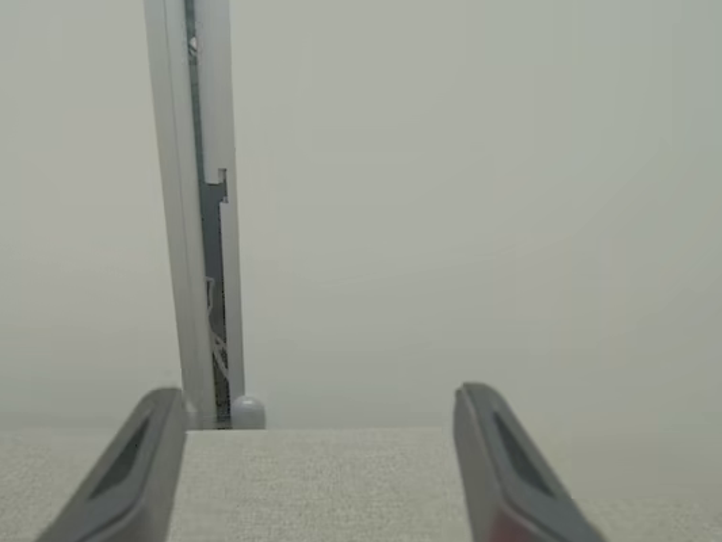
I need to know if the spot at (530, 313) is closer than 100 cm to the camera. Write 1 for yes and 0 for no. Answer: 1
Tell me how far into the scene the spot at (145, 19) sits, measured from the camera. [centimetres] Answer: Looks like 57.7 cm.
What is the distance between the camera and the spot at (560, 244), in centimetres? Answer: Estimated at 67.0 cm.
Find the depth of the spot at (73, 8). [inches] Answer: Somewhere near 22.4 in.
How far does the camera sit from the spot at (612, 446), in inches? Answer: Maybe 18.4 in.
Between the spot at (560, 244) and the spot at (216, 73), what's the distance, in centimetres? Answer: Best guess: 36.6 cm.
